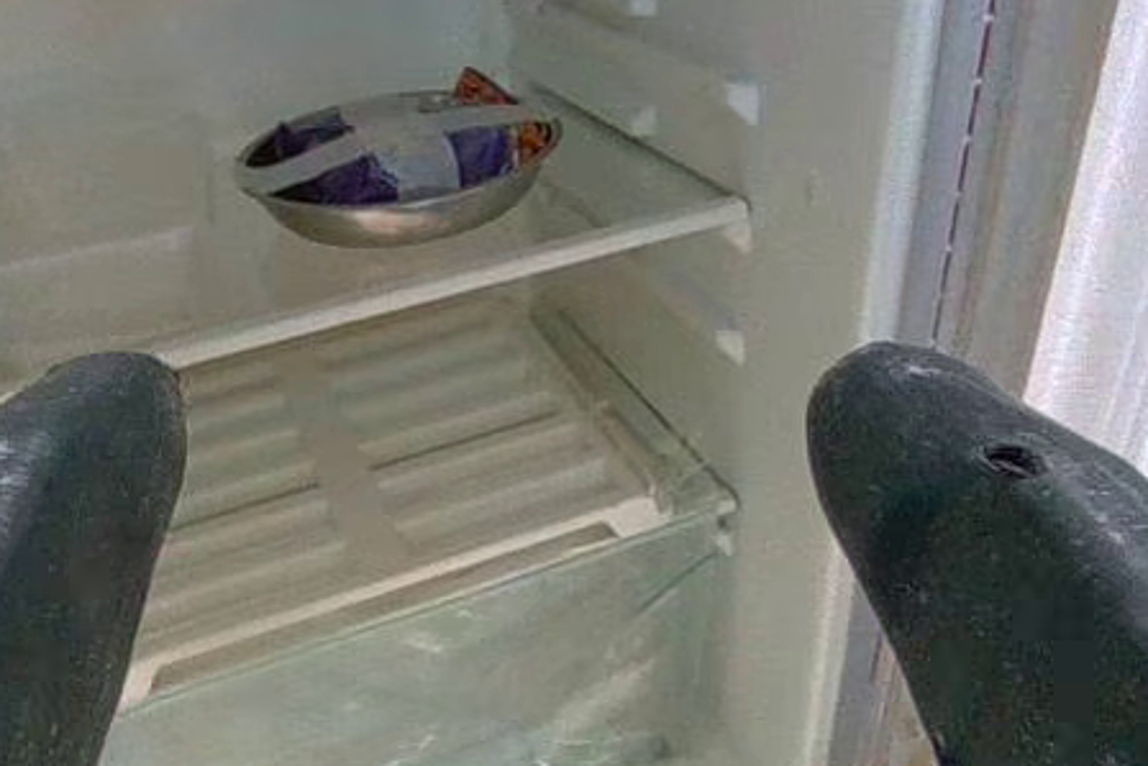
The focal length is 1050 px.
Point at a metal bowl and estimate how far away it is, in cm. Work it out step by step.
Location: (406, 224)
Edge pixels: (286, 225), (520, 198)
Size in pixels = √((520 - 286)² + (225 - 198)²) = 236 px
Physical size ≈ 11.0 cm
Distance = focal length · physical size / size in pixels = 1050 · 11.0 / 236 = 48.9 cm
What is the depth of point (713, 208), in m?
0.474
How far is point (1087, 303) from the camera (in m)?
0.309
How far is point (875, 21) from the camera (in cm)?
38.4
